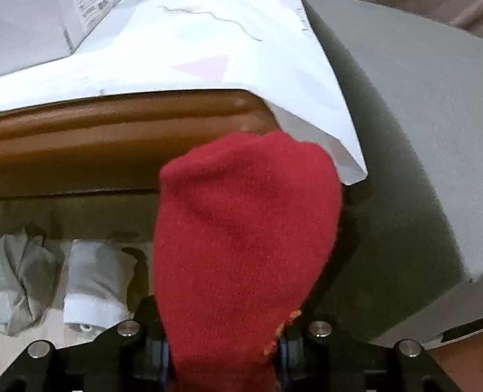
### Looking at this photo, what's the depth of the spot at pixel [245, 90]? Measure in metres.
Roughly 0.109m from the viewpoint.

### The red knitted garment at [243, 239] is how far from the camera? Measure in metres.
It's 0.076m away.

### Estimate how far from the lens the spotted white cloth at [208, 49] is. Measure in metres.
Close to 0.126m.

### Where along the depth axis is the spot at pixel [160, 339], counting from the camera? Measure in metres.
0.077m or so.

